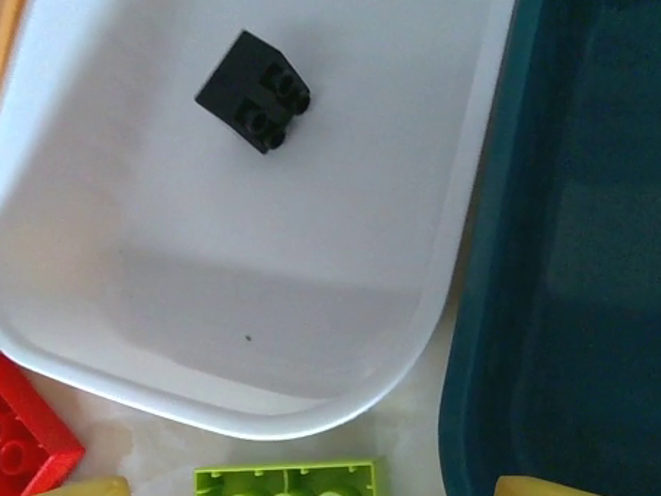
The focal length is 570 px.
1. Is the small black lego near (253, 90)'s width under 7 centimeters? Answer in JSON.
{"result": true}
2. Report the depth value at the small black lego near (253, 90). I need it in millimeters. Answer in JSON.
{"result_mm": 199}
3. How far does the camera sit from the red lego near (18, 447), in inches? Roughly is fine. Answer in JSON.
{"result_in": 9}
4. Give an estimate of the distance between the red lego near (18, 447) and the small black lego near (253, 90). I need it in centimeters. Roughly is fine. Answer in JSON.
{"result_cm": 17}
